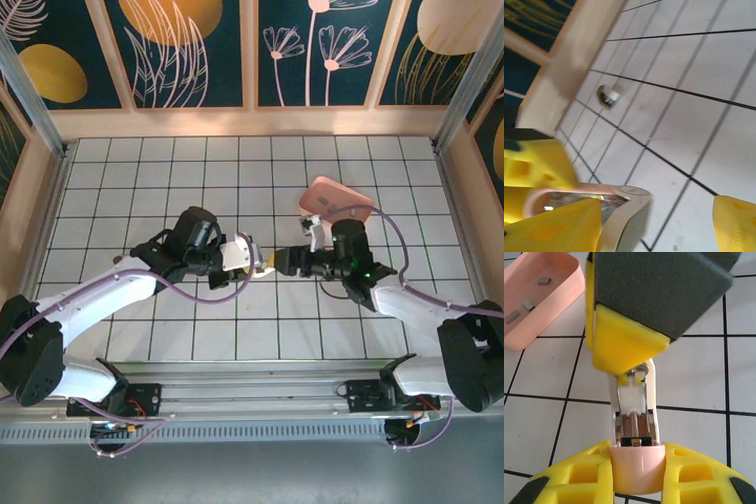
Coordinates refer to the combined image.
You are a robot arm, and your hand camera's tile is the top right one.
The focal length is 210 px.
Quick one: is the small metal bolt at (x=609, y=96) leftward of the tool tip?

yes

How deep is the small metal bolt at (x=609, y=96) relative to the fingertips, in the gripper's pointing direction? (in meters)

0.353 m

